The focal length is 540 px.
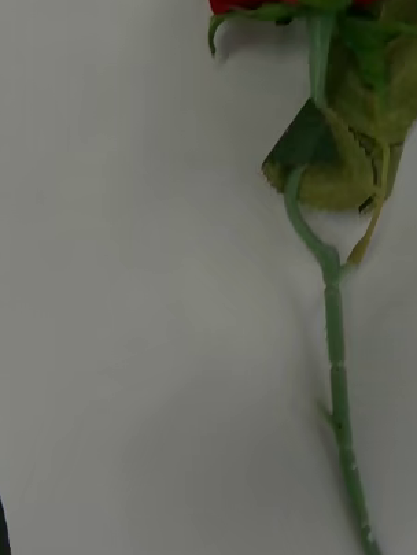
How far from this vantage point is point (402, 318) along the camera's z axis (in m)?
0.205

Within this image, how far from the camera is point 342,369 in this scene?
0.662 ft

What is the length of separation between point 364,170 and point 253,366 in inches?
3.13

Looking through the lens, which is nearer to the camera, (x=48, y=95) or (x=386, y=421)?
(x=48, y=95)

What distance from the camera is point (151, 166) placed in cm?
18.4

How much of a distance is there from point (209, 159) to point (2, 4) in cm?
8.3

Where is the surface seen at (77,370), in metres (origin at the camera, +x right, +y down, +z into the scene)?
(-0.043, 0.031, 0.186)

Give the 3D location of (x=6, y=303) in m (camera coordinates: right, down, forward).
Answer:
(-0.065, 0.008, 0.180)

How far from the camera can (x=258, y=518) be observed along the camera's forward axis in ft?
0.662

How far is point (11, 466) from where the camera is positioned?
0.185 meters

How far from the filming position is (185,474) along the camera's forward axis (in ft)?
0.642

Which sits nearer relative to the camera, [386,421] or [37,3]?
[37,3]

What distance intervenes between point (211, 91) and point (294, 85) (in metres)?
0.031

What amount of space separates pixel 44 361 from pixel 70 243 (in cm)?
4.0

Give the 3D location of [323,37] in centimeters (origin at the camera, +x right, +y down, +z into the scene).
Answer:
(3.5, -7.5, 16.0)

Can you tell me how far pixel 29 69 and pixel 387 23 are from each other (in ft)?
0.394

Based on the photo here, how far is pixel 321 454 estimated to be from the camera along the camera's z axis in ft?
0.669

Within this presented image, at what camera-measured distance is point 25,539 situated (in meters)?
0.188

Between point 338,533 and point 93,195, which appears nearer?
point 93,195

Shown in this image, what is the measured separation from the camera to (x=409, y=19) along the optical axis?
182 millimetres

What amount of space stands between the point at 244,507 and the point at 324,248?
99mm
